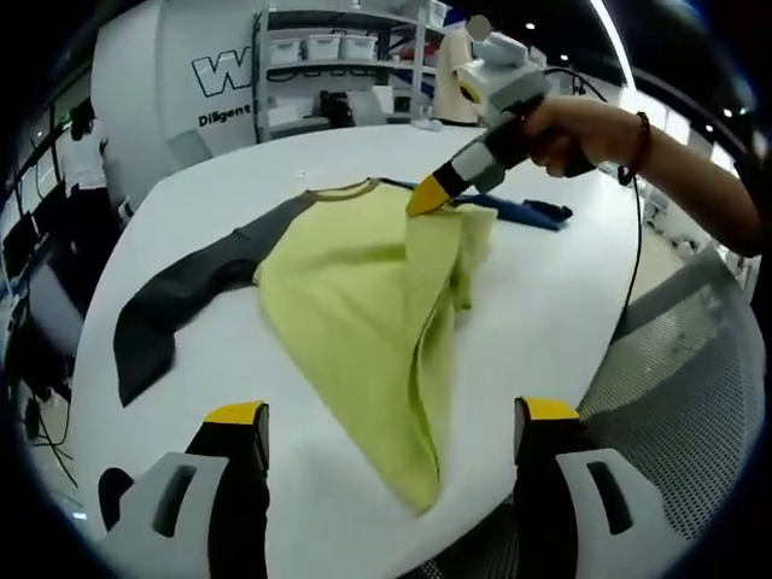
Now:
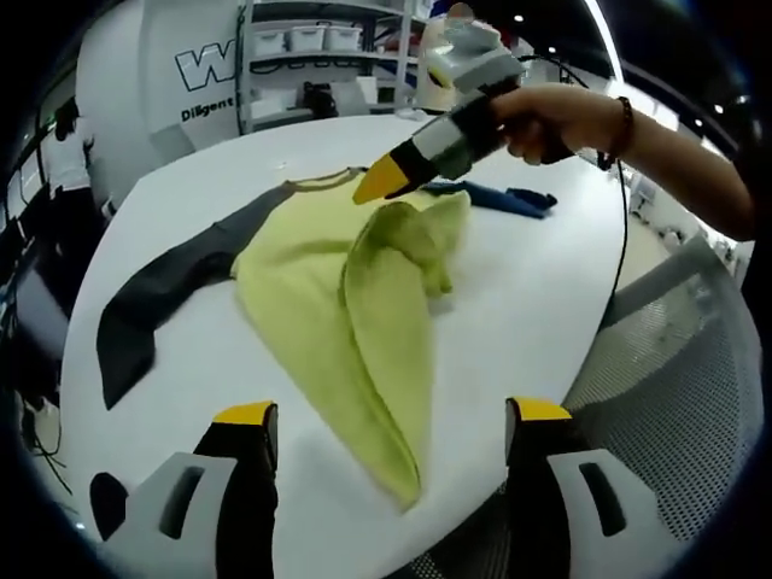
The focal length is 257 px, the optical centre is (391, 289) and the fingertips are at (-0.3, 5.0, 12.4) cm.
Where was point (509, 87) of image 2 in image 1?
[538, 102]
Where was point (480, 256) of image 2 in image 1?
[499, 268]
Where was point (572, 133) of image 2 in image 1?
[594, 148]
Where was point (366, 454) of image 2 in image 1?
[383, 460]
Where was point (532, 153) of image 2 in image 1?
[555, 166]
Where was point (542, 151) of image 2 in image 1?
[564, 164]
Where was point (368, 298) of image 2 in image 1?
[395, 310]
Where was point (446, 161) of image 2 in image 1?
[481, 179]
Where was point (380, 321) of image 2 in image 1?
[403, 332]
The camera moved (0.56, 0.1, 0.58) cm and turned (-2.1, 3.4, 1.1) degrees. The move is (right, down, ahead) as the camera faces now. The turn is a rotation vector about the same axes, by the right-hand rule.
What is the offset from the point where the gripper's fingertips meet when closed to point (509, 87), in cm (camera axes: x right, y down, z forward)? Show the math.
Match in image 1: (538, 102)
Lens distortion: too large to triangulate
Estimated depth ≈ 13.0 cm
Right of the camera ≈ 8.7 cm
Down from the camera ≈ -15.0 cm
Offset = (right, down, depth) − fingertips = (8.7, -15.0, 13.0) − (-0.3, 5.0, 12.4) = (9.0, -20.0, 0.6) cm
Would closing now pinch that exact spot? no
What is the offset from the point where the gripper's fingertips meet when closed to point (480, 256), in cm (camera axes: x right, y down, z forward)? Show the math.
Match in image 1: (499, 268)
Lens distortion: small
Without the rotation = (499, 268) rotated by (2.1, -3.4, -1.1) degrees = (481, 257)
Shift in x = 481 − 480 = 1 px, too small to triangulate
Estimated depth ≈ 28.1 cm
Right of the camera ≈ 10.2 cm
Down from the camera ≈ -3.8 cm
Offset = (right, down, depth) − fingertips = (10.2, -3.8, 28.1) − (-0.3, 5.0, 12.4) = (10.5, -8.8, 15.7) cm
Would closing now pinch that exact spot? no
